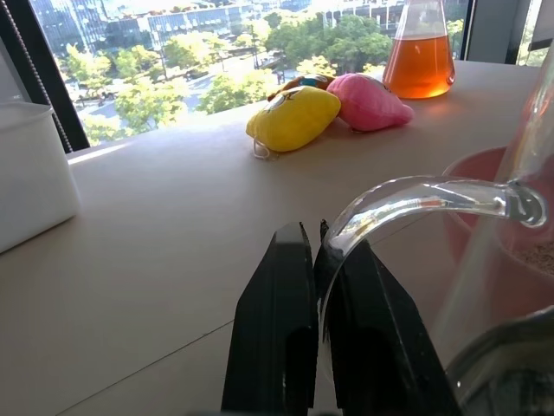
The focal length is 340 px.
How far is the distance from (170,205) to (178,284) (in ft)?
0.398

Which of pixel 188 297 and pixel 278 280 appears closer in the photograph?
pixel 278 280

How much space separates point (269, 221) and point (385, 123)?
0.221m

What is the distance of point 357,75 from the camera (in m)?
0.410

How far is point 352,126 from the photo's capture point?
0.429 meters

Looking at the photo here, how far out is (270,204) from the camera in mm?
317

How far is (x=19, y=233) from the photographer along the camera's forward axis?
0.300 metres

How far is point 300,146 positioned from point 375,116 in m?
0.096

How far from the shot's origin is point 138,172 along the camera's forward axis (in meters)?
0.421

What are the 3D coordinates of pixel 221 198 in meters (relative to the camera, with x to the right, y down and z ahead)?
(-0.058, -0.011, 0.340)

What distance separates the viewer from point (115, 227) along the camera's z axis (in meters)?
0.319

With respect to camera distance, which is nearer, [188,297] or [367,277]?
[367,277]

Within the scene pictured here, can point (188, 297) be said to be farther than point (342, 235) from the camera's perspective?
Yes

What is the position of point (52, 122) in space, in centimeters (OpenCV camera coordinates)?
(-19.9, -7.5, 29.6)

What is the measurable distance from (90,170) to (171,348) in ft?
1.138

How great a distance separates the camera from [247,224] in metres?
0.292

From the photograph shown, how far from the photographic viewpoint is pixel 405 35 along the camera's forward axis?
0.485 m

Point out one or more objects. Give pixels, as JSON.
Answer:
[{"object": "pink bowl", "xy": [508, 276]}]
